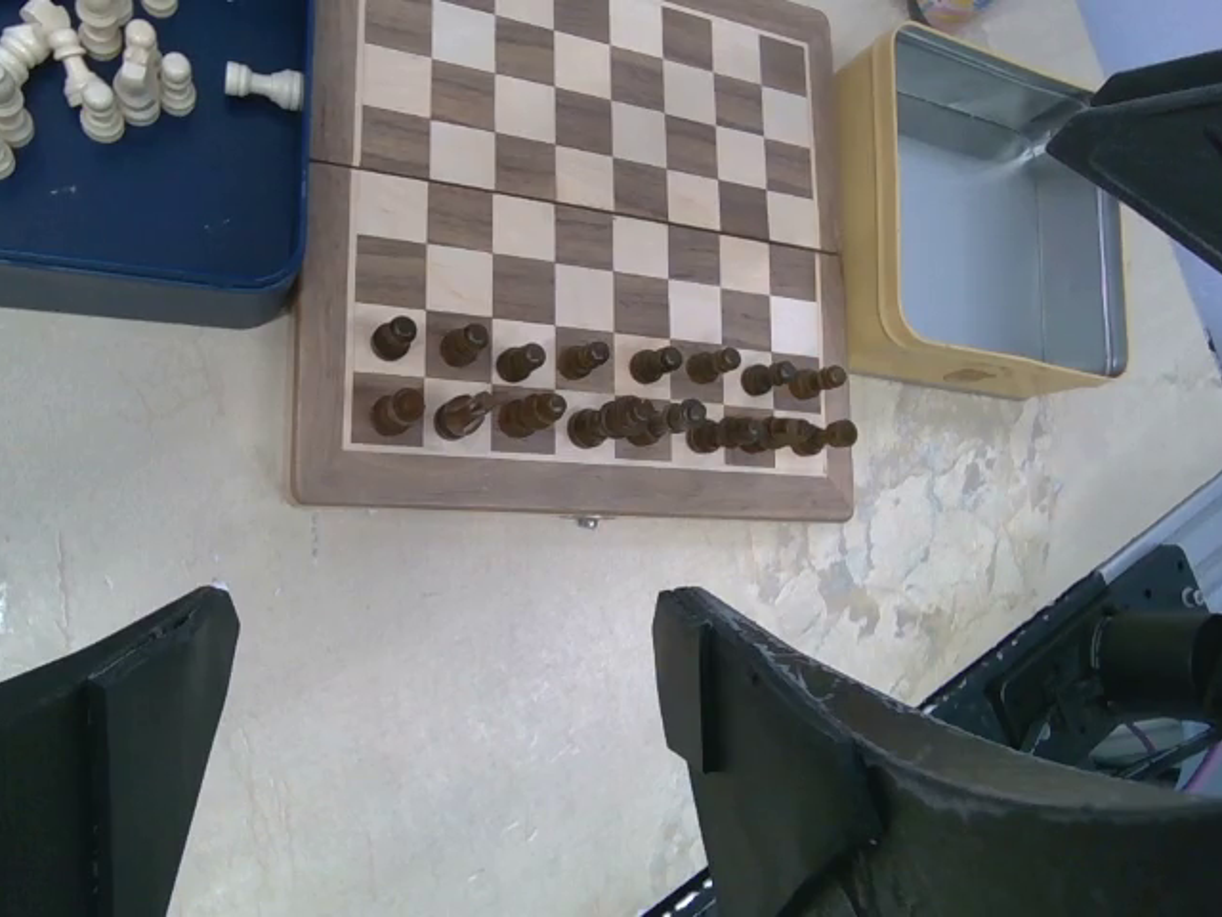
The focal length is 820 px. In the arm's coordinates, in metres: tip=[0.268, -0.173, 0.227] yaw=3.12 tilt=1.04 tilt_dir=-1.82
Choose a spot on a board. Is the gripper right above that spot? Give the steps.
Board: at (527, 249)
Where the gripper would land: (294, 604)
Offset right in the image ~ 0.094 m
Offset up in the image ~ 0.160 m
Image right, in the arm's axes = (cos(yaw), sin(yaw)) = (cos(3.12), sin(3.12)) = (-1.000, 0.022)
Image up, in the arm's axes = (-sin(yaw), cos(yaw)) = (-0.022, -1.000)
Move = offset right * image right + offset up * image up = 0.094 * (-1.000, 0.022) + 0.160 * (-0.022, -1.000) = (-0.098, -0.158) m
New position = tip + move = (0.268, -0.173) + (-0.098, -0.158) = (0.170, -0.331) m
Length of the move = sqrt((-0.098)**2 + (-0.158)**2) = 0.186 m
Lined up (within 0.02 m)? 0.186 >= 0.02, so no
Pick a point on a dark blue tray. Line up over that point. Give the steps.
Dark blue tray: at (155, 214)
Where the gripper would land: (294, 604)
Offset right in the image ~ -0.065 m
Offset up in the image ~ 0.160 m
Image right, in the arm's axes = (cos(yaw), sin(yaw)) = (cos(3.12), sin(3.12)) = (-1.000, 0.022)
Image up, in the arm's axes = (-sin(yaw), cos(yaw)) = (-0.022, -1.000)
Move = offset right * image right + offset up * image up = -0.065 * (-1.000, 0.022) + 0.160 * (-0.022, -1.000) = (0.061, -0.161) m
New position = tip + move = (0.268, -0.173) + (0.061, -0.161) = (0.329, -0.334) m
Length of the move = sqrt(0.061**2 + (-0.161)**2) = 0.172 m
Lined up to begin with (within 0.02 m)? 0.172 >= 0.02, so no
